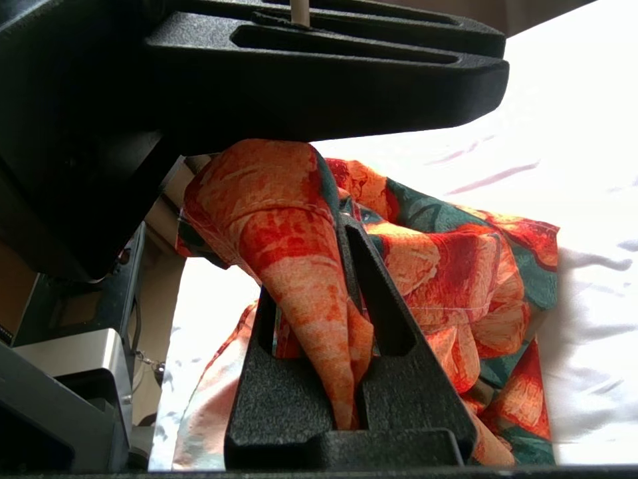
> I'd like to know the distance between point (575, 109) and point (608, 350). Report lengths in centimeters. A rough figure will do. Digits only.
28
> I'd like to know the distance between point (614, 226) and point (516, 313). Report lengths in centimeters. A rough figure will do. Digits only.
15
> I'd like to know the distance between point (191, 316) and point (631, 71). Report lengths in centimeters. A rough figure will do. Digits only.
57
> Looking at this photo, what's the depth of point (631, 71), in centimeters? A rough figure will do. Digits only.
48
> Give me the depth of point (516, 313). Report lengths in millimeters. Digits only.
318
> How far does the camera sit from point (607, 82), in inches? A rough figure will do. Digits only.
19
